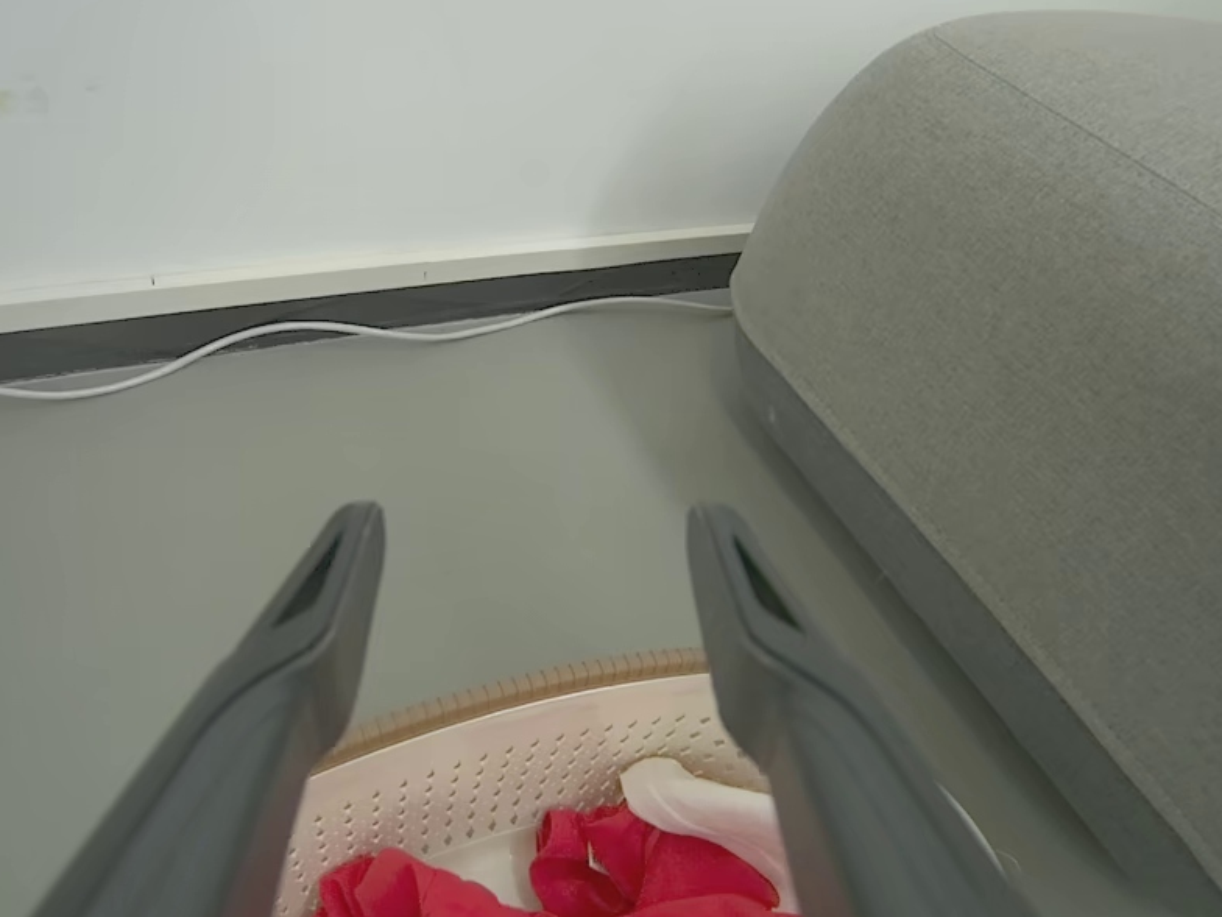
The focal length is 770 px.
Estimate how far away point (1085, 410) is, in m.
0.368
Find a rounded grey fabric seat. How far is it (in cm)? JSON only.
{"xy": [1149, 417], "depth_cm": 34.5}
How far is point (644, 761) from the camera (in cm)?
35.8
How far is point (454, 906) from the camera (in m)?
0.264
